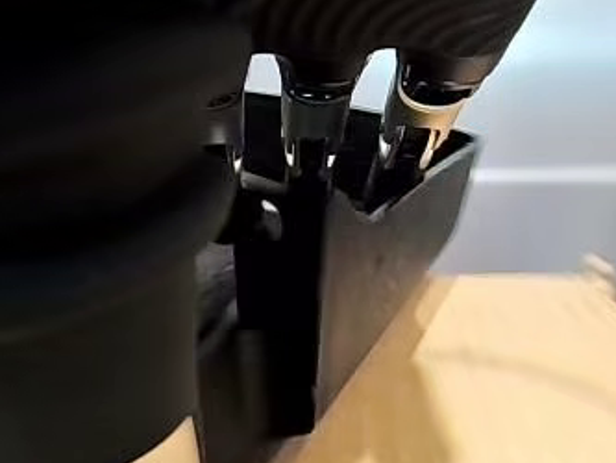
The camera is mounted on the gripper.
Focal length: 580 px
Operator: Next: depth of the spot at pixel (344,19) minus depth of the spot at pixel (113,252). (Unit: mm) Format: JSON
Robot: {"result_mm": 31}
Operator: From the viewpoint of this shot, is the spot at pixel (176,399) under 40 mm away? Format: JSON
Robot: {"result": false}
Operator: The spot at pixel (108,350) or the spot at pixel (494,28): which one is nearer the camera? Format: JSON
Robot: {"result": "spot at pixel (108,350)"}
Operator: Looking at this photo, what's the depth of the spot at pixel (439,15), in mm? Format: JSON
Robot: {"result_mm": 90}
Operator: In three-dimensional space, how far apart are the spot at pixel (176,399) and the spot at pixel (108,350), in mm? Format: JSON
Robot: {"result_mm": 13}
